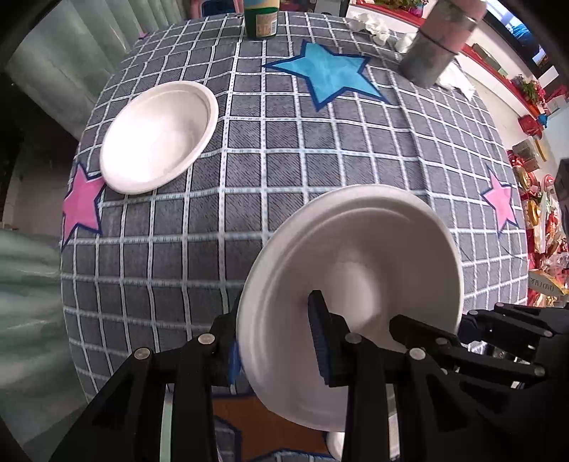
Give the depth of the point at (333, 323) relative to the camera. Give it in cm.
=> around 9.2 cm
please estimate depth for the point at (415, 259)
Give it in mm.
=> around 131 mm
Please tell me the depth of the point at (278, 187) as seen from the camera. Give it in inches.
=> around 8.9 in
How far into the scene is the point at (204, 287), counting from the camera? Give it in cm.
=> around 20.6 cm
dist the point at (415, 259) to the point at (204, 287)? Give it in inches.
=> around 7.5 in
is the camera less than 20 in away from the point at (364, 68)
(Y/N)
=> Y
